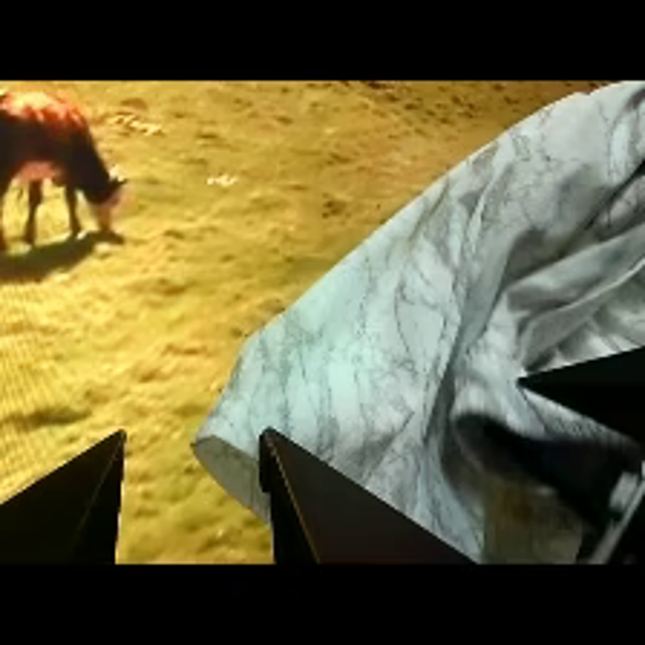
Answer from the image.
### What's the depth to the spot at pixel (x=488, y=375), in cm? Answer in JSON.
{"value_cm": 33.8}

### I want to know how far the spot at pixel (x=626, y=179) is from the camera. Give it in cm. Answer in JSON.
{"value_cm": 33.1}

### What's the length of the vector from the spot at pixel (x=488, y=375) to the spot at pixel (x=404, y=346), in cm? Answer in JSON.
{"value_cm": 4.6}

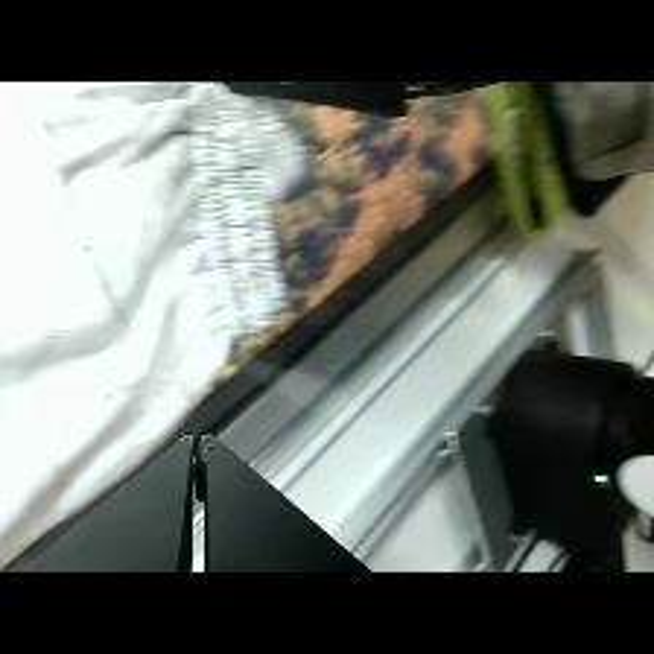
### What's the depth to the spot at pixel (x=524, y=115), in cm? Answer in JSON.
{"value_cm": 49.6}

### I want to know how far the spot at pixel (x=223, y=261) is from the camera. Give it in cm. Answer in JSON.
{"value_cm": 36.0}

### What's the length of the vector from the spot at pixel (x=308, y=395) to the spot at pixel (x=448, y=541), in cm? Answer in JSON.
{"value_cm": 18.2}

